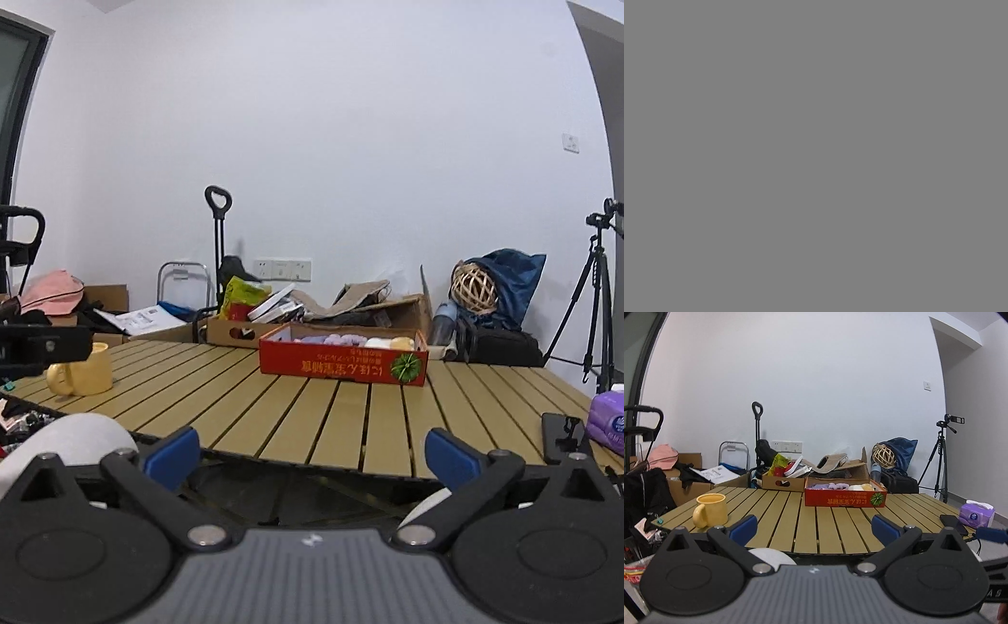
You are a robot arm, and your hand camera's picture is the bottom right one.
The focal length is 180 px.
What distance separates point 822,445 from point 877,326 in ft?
4.563

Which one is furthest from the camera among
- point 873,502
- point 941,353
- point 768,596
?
point 941,353

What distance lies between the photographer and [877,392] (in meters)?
1.386

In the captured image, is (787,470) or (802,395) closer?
(787,470)

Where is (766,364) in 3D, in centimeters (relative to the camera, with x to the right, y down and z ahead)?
(-43.9, -97.3, 136.2)

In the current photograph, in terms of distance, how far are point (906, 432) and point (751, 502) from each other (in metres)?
1.388

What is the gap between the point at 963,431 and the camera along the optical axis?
1.929 metres

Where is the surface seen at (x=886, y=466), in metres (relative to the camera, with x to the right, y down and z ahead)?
(0.548, -0.044, 1.293)

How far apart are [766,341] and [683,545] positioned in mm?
1827

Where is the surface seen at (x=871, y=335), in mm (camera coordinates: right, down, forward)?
(550, -1325, 1297)

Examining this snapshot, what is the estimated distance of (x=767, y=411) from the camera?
143.0cm

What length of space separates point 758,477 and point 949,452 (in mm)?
2751

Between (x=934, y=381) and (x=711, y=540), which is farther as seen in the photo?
(x=934, y=381)

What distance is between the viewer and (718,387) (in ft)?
4.560

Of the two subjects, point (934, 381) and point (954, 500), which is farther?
point (954, 500)

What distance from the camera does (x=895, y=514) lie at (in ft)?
2.007

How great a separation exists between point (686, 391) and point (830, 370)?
4.857 ft

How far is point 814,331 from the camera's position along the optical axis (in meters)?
1.305

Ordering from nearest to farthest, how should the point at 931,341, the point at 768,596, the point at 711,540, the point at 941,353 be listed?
the point at 768,596, the point at 711,540, the point at 931,341, the point at 941,353

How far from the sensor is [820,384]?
1389mm

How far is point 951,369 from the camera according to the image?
77.72 inches

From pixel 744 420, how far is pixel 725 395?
339 mm

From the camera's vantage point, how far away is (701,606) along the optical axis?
0.033m
